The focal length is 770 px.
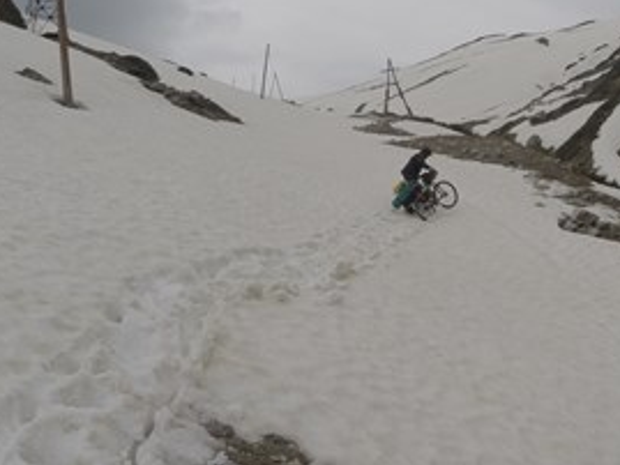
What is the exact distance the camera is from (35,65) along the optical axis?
36.7 meters

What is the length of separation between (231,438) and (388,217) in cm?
1573

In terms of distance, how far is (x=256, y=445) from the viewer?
31.3ft

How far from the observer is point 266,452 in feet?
31.0

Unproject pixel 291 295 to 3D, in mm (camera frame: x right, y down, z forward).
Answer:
(-281, 1183, 15224)

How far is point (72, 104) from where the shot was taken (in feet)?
99.6

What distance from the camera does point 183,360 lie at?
11086 mm

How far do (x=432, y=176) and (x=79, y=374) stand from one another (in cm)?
1709

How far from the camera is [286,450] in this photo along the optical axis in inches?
379

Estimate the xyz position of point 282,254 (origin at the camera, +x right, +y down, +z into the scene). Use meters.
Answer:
(-0.53, 0.46, 17.66)

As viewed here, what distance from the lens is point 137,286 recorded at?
43.5ft

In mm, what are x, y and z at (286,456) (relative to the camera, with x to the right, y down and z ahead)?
(-212, 2603, 9470)

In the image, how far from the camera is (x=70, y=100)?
30.4 m

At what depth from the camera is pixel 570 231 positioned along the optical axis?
982 inches
